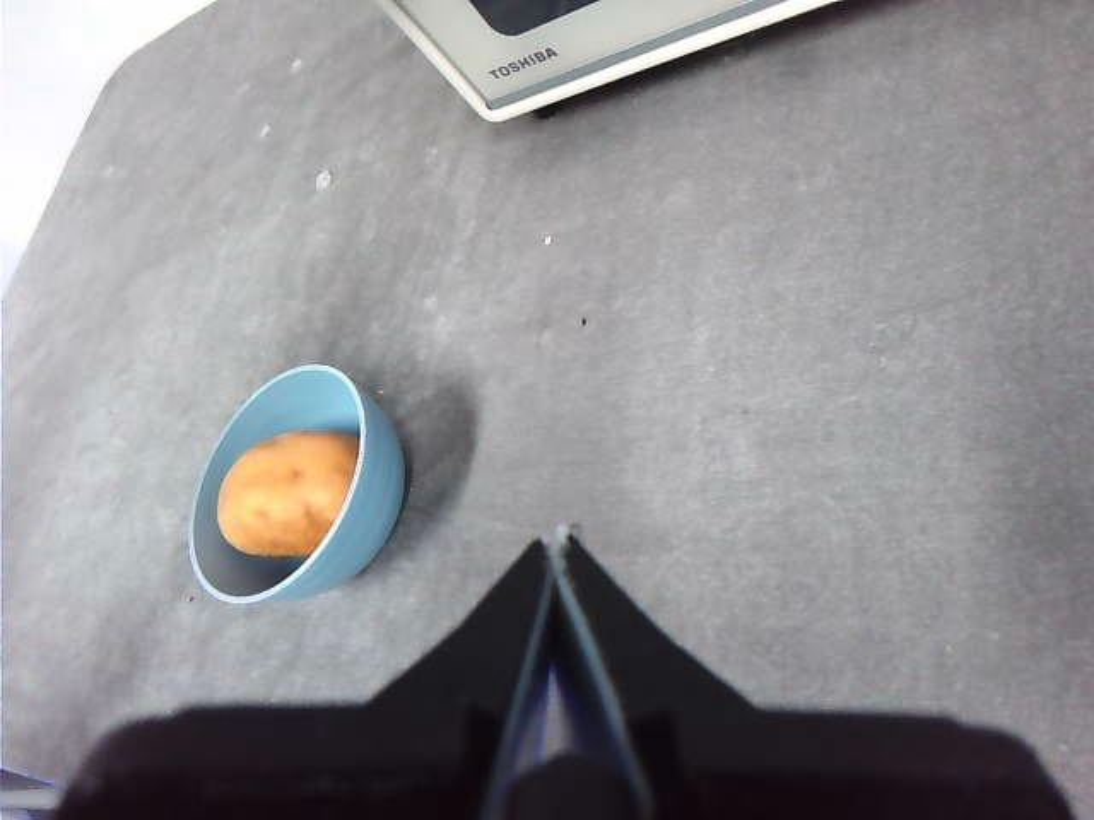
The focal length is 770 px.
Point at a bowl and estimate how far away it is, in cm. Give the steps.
Pixel: (375, 489)
Endpoints: (211, 596), (375, 401)
Apparent size = sqrt((375 - 211)^2 + (596 - 401)^2) = 255 px
Actual size: about 11.7 cm
Depth = focal length * actual size / apparent size = 770 * 11.7 / 255 = 35.3 cm
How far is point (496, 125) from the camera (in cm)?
48.2
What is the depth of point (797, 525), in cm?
28.3
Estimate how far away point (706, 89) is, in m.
0.396
